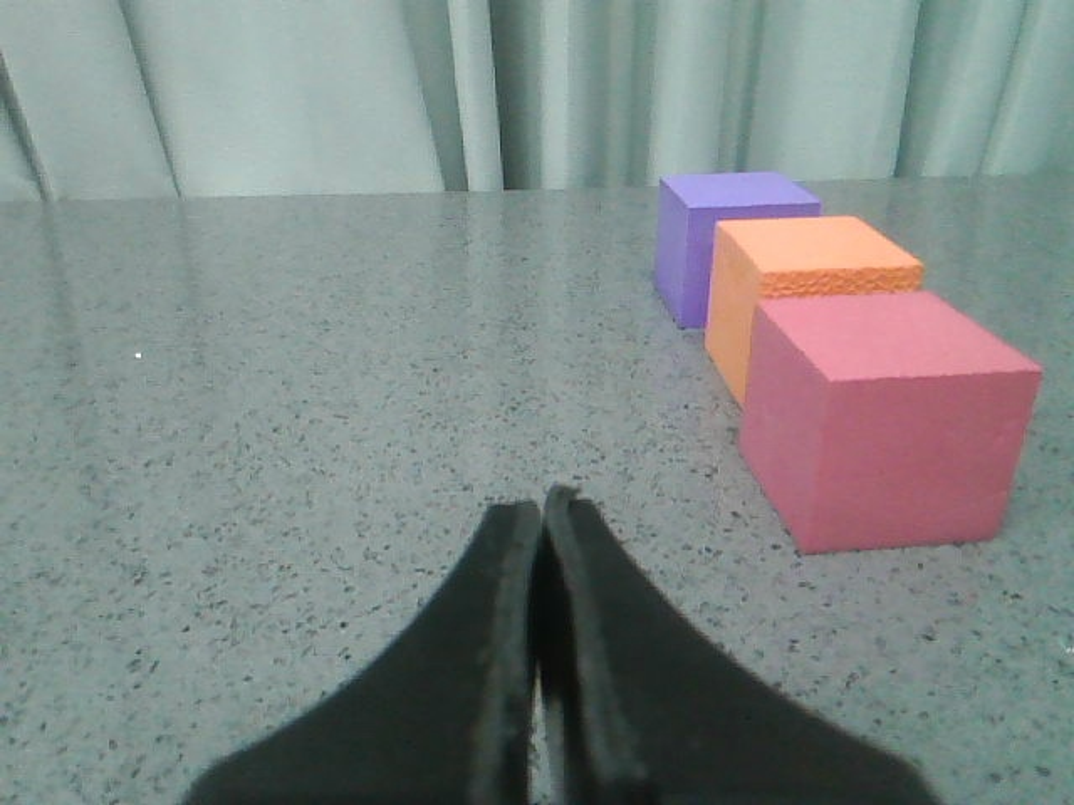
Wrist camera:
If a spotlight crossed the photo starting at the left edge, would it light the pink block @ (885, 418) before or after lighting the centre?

after

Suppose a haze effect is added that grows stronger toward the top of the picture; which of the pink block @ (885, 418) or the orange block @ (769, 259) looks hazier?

the orange block

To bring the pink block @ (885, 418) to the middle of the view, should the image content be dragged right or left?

left

